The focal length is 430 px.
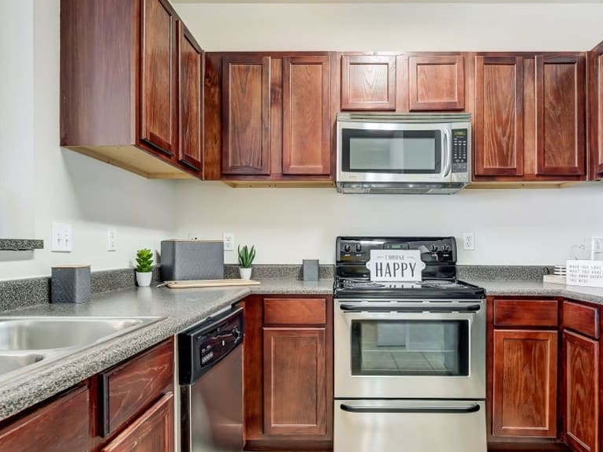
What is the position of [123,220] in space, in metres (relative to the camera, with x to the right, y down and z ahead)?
(-0.87, -0.03, 2.20)

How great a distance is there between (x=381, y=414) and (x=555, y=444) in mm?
892

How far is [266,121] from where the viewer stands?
2477 mm

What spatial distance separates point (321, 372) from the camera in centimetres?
214

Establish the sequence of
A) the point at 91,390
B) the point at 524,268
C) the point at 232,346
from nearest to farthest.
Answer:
the point at 91,390 → the point at 232,346 → the point at 524,268

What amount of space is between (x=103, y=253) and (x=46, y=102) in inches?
27.1

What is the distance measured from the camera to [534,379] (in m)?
2.04

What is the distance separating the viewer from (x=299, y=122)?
2.46 meters

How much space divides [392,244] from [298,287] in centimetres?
70

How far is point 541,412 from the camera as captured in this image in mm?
2034

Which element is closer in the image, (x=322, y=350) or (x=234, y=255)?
(x=322, y=350)

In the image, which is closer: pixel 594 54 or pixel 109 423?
pixel 109 423

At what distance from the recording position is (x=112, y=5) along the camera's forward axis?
167 cm

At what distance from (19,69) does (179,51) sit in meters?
0.71

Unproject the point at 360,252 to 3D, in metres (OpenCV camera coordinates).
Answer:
(0.37, 0.16, 2.63)

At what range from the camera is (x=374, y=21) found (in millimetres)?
2762

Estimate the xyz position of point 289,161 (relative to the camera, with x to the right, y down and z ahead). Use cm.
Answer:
(-6, -36, 246)

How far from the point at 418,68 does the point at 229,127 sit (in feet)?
3.66

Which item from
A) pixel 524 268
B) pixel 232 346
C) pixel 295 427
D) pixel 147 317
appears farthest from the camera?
pixel 524 268

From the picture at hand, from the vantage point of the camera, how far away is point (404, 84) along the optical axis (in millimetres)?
2414

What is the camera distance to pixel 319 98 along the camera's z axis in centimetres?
245

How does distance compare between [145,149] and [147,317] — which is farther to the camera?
[145,149]

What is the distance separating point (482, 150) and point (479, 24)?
941mm
